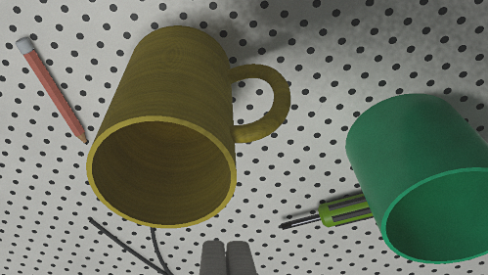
Q: Robot, is the mug located at (418, 155) under 92mm from your finger tips?
A: no
Q: how far away is the screwdriver from the camera in this shot
Roughly is fine.
A: 343mm
Q: How much reach is still needed along the approach axis to get level with the pencil? Roughly is fine.
A: 180mm
Q: Compute the distance along the gripper's forward axis from the finger tips to the mug located at (171, 155). Roughly is fine.
A: 131mm
